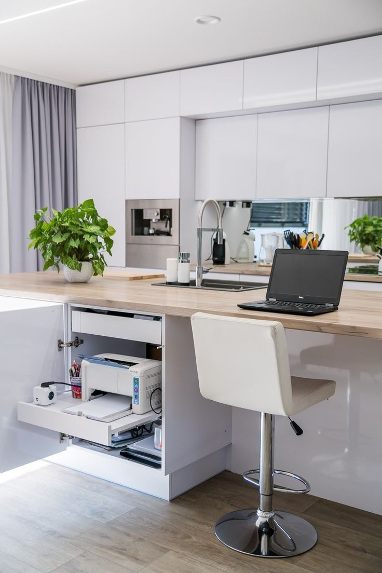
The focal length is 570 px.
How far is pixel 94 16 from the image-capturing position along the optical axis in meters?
3.41

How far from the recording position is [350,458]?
2363 millimetres

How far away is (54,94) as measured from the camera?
5.03 meters

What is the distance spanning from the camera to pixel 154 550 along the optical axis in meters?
2.08

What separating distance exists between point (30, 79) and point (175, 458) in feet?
12.3

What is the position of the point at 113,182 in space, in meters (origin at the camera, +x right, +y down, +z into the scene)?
(-0.68, -0.91, 5.00)

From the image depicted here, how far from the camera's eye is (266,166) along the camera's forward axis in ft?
14.3

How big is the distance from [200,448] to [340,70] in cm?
264

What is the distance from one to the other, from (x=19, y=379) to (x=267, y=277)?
2.13m

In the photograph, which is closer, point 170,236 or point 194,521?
point 194,521

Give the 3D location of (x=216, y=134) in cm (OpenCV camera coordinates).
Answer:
(20, -123, 459)

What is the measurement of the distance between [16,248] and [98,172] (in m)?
1.00

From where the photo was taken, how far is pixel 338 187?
4008 mm

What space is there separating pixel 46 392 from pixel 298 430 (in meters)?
1.13

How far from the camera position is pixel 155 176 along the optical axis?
15.5 ft

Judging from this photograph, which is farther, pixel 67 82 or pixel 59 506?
pixel 67 82

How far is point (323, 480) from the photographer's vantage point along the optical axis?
2.46m

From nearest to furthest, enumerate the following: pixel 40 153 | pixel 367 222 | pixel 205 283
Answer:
pixel 205 283 < pixel 367 222 < pixel 40 153

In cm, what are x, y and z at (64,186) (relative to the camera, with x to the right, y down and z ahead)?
(-116, -92, 521)

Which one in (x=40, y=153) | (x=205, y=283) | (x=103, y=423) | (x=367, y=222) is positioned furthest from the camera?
(x=40, y=153)

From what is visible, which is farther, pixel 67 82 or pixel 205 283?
pixel 67 82

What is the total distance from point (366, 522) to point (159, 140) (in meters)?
3.34

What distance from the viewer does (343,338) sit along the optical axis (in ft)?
7.63
